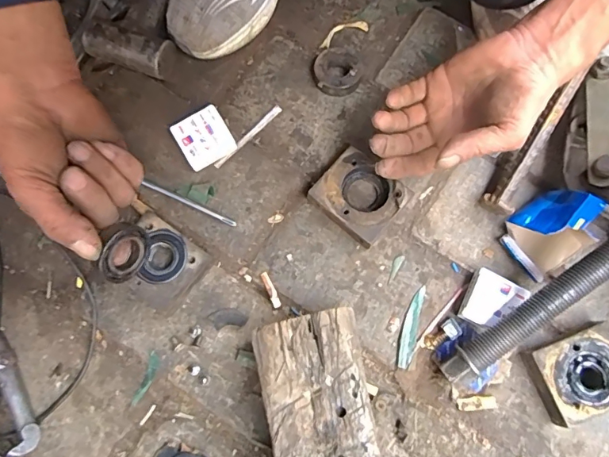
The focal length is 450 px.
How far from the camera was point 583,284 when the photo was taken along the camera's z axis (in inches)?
14.82

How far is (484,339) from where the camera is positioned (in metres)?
0.395

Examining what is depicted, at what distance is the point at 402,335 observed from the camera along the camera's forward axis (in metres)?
0.425

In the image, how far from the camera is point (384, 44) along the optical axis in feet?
1.651

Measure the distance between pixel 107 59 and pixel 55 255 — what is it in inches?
8.31

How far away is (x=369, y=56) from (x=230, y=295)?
0.988 ft

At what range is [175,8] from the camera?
18.47 inches

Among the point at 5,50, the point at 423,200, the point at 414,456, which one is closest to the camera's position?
the point at 5,50

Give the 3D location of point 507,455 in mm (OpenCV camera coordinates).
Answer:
(185, 205, 407)

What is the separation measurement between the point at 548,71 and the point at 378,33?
0.208 m

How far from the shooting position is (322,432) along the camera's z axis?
0.347m

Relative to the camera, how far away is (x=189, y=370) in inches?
16.43

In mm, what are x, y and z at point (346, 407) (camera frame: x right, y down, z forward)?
(33, 140, 350)

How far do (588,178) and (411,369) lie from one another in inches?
9.57

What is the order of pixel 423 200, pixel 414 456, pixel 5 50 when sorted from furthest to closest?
pixel 423 200
pixel 414 456
pixel 5 50

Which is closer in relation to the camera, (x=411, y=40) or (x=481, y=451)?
(x=481, y=451)

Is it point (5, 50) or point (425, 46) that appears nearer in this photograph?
point (5, 50)

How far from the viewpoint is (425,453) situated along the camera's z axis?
1.324ft

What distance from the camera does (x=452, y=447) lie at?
0.405 metres

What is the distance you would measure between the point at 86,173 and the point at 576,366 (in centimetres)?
43.9

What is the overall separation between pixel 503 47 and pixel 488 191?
14.5 centimetres

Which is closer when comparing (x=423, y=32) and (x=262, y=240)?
(x=262, y=240)

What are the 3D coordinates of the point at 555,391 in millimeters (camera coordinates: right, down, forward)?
(220, 143, 393)
